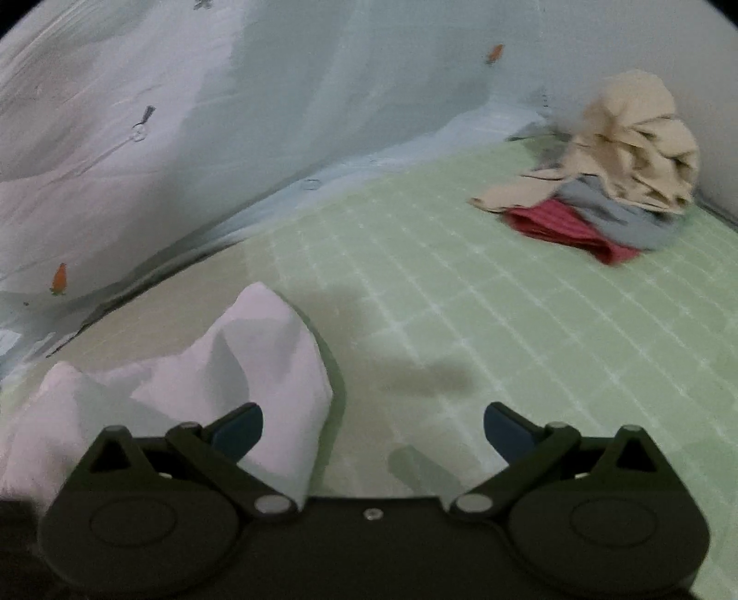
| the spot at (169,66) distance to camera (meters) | 0.30 |
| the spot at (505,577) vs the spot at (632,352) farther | spot at (632,352) |
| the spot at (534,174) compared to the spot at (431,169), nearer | spot at (534,174) |
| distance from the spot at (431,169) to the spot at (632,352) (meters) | 0.40 |
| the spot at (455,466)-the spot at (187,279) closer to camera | spot at (455,466) |
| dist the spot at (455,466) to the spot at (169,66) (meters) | 0.55 |
